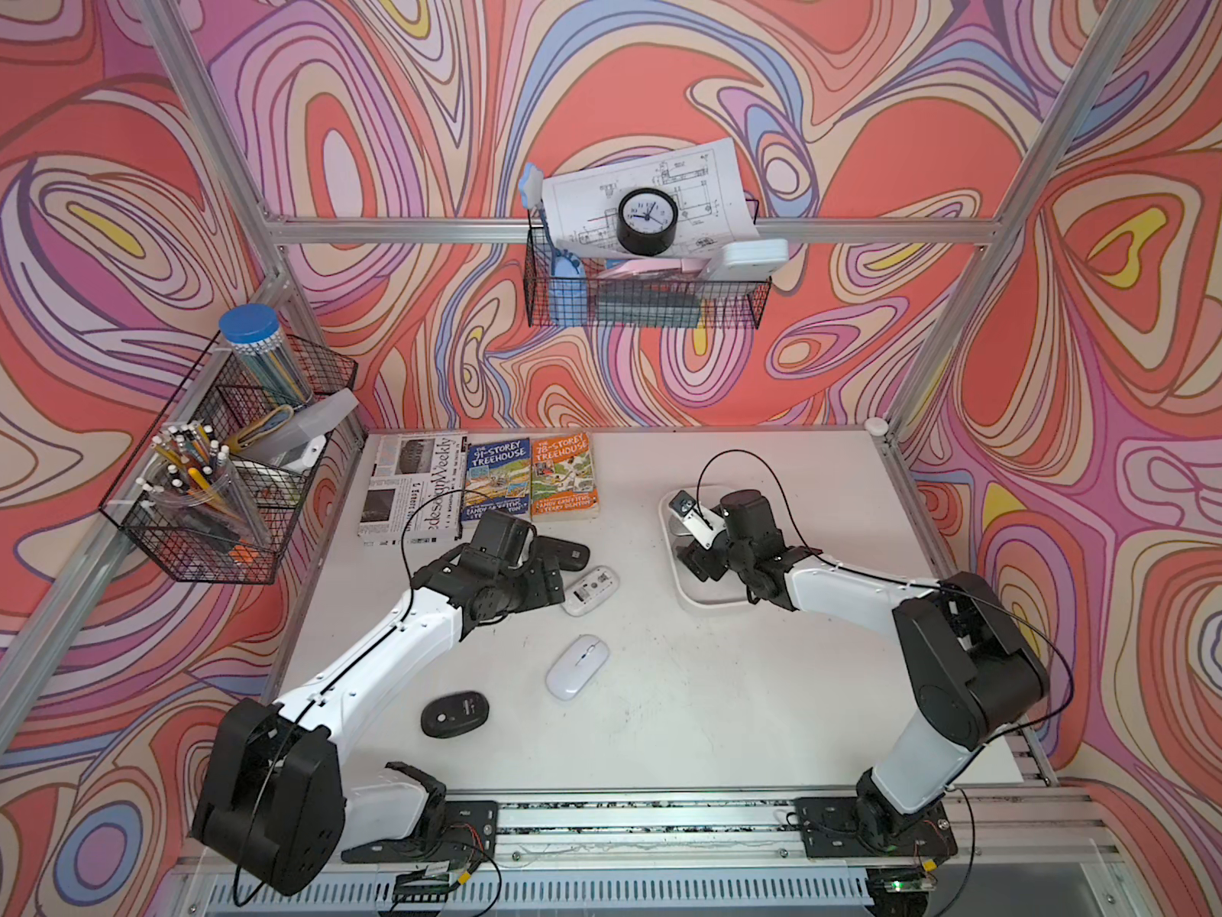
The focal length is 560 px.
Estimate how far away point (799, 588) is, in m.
0.669
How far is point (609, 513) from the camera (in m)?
1.086
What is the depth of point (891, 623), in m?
0.509
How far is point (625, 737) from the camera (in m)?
0.835
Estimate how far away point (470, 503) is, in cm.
107.4
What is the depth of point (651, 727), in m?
0.842
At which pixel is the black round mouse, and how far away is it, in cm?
(454, 714), 82.2 cm
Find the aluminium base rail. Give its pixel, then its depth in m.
(558, 852), 0.737 m
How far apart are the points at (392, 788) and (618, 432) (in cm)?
83.9
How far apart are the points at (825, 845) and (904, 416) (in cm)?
87.3
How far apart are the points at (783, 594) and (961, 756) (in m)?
0.230
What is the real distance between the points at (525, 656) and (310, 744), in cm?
51.8
